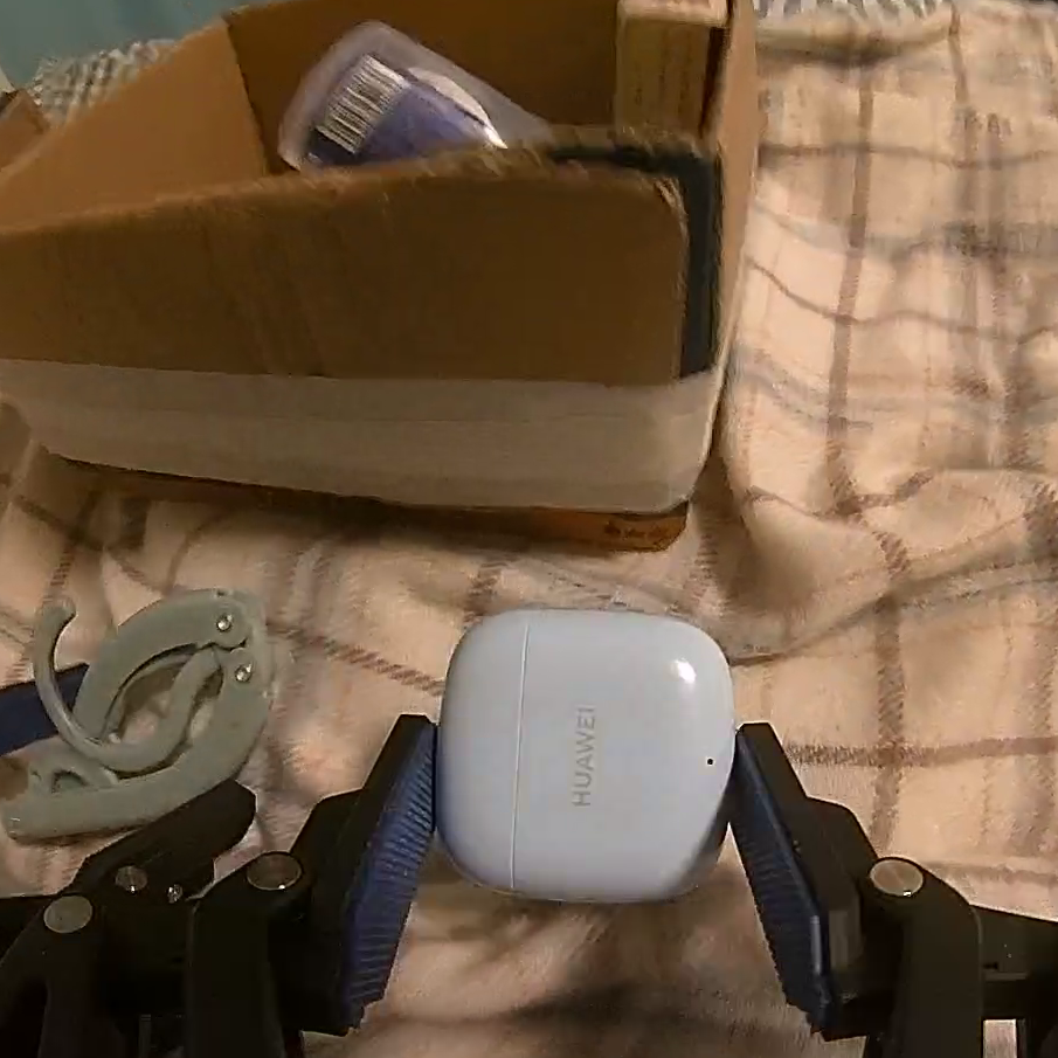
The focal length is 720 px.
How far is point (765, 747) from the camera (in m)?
0.110
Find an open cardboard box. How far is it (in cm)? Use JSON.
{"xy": [377, 326], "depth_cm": 12.8}
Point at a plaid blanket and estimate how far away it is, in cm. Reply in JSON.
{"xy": [1053, 465], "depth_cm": 16.7}
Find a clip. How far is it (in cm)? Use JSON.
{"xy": [154, 713], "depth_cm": 17.0}
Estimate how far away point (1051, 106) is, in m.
0.225
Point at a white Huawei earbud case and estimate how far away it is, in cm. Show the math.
Pixel: (579, 760)
Edge pixels: (437, 746), (733, 766)
Span in pixels = √((733 − 437)² + (766 − 746)²) = 297 px
Real span ≈ 4.7 cm
Distance = focal length × real span / span in pixels = 720 × 4.7 / 297 = 11.4 cm
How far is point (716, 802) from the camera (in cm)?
10.7
